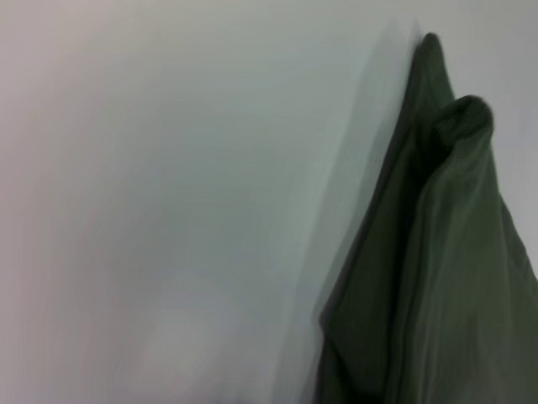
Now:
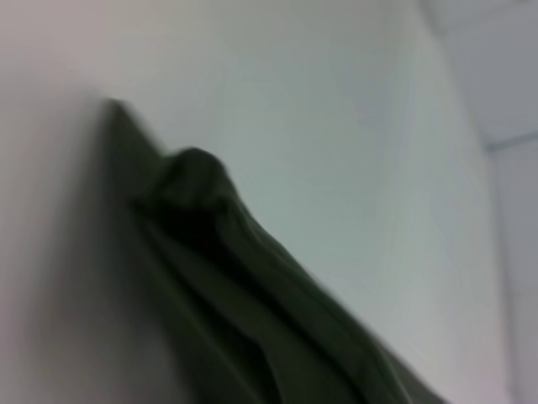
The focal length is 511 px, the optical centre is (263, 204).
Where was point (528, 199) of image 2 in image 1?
out of view
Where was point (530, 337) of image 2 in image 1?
out of view
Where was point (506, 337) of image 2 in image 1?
out of view
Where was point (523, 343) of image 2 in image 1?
out of view
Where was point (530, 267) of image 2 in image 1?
out of view
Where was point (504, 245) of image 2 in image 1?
out of view
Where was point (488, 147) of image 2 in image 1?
out of view
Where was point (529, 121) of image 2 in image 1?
out of view
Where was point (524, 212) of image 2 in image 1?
out of view
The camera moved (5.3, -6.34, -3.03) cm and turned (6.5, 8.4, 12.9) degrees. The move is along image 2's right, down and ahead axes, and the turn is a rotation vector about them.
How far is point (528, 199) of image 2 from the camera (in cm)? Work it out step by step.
Match in image 1: out of view, so can't triangulate
Depth by eye ≈ 103.5 cm
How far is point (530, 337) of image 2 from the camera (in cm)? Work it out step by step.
Match in image 1: out of view, so can't triangulate
Depth by eye ≈ 89.5 cm
